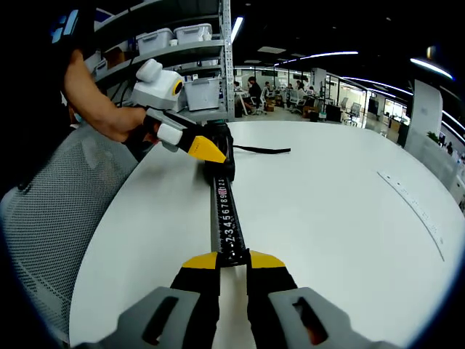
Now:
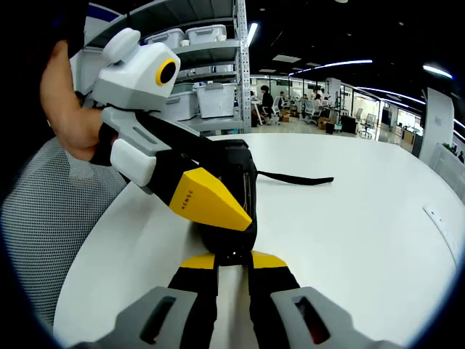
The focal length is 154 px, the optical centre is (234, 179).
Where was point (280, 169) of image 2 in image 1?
[252, 145]
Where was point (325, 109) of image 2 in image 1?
[310, 98]
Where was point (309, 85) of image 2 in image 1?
[294, 75]
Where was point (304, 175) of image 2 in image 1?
[269, 148]
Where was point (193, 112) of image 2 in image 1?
[181, 105]
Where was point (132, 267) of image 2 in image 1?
[156, 203]
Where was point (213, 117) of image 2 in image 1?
[200, 109]
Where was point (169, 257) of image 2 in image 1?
[181, 193]
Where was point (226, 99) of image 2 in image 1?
[211, 92]
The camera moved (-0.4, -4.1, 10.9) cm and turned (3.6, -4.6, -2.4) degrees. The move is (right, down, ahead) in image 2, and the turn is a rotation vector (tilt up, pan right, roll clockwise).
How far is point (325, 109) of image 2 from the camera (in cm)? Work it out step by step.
Same point in image 1: (310, 98)
Lens distortion: too large to triangulate
Depth by eye ≈ 383.4 cm
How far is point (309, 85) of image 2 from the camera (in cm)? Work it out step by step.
Same point in image 1: (294, 75)
Lens distortion: too large to triangulate
Depth by eye ≈ 474.1 cm
